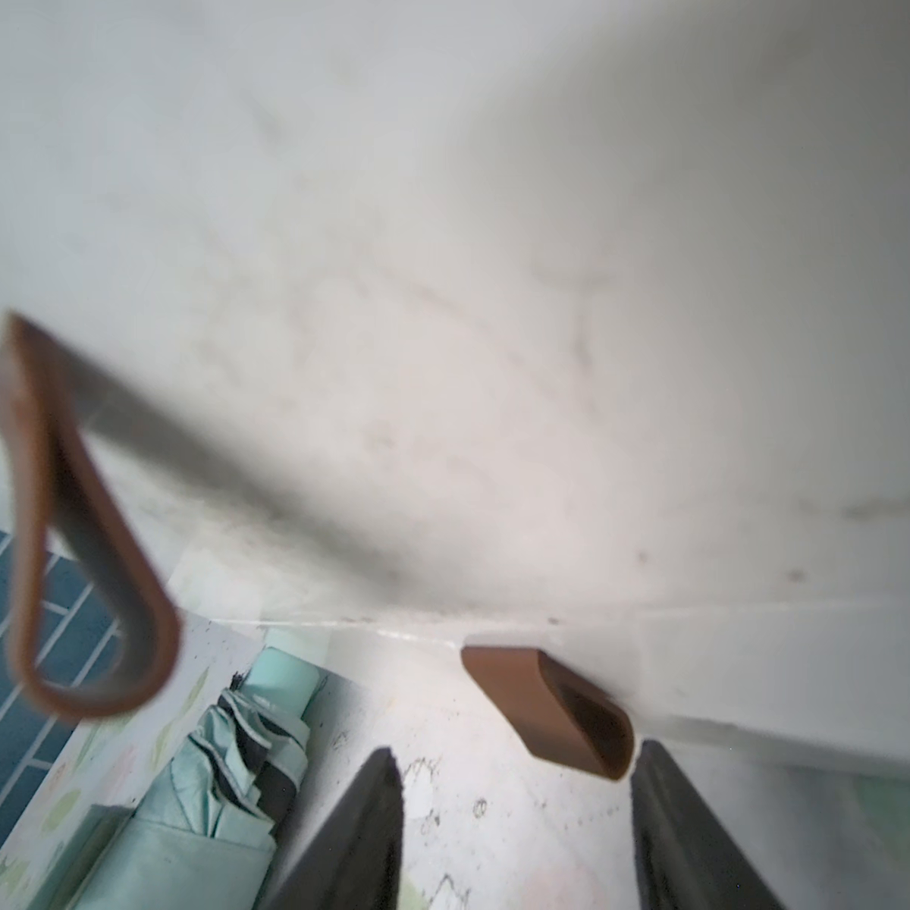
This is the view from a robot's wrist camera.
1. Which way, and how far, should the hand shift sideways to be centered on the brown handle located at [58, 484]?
46 millimeters to the left
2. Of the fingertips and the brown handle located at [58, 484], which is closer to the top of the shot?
the brown handle located at [58, 484]
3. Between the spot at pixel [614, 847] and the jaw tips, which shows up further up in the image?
the jaw tips
